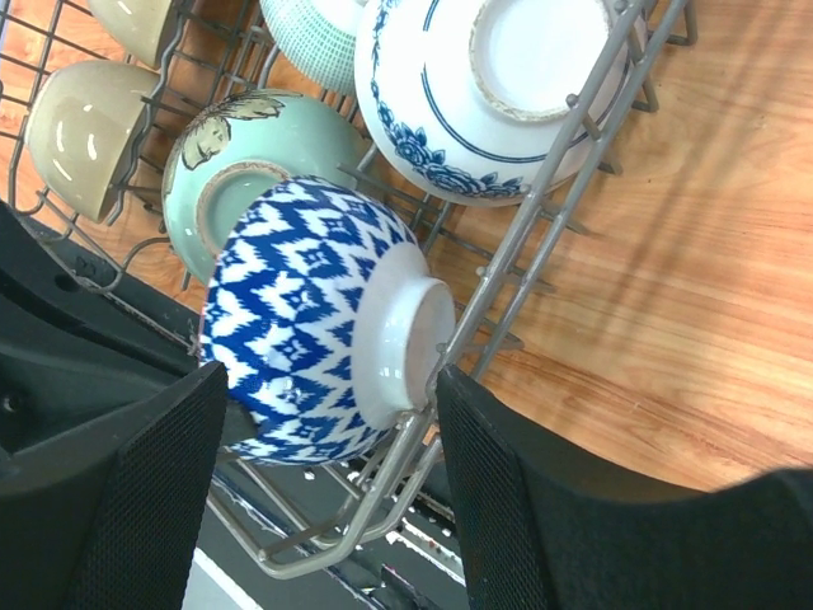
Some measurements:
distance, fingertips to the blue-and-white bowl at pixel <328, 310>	2.6 cm.
